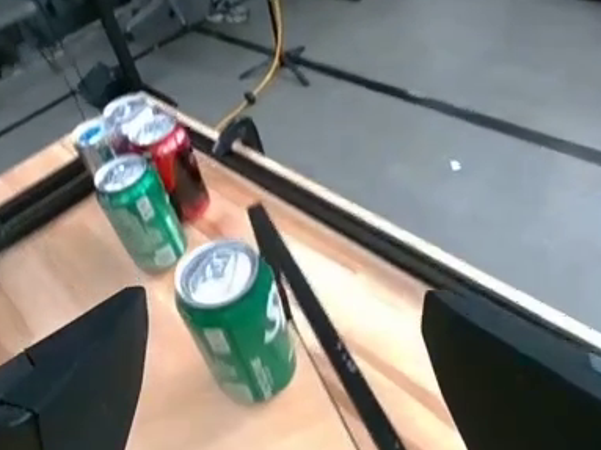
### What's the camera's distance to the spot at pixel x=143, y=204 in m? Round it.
0.5 m

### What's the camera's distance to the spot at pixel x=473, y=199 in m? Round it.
1.8 m

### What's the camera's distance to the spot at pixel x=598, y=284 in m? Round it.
1.5 m

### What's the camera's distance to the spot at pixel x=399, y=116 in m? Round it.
2.2 m

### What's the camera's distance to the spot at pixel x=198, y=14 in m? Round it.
3.4 m

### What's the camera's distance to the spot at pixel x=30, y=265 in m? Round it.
0.6 m

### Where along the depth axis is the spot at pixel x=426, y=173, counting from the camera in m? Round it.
1.9 m

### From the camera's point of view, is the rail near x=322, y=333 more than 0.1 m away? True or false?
true

